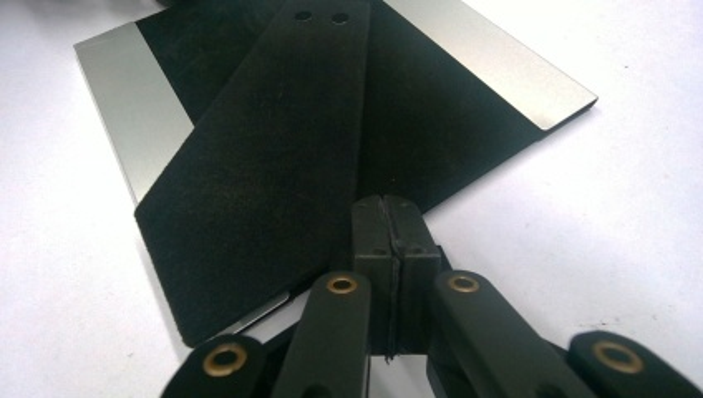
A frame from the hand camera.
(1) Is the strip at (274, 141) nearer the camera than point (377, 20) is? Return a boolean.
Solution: True
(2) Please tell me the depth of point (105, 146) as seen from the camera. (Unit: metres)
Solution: About 0.137 metres.
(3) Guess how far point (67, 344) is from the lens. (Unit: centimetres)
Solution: About 10.3 centimetres.
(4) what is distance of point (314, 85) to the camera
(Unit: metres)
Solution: About 0.134 metres.
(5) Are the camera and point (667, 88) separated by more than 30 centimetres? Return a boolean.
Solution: False
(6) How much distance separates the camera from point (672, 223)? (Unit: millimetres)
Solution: About 112 millimetres.
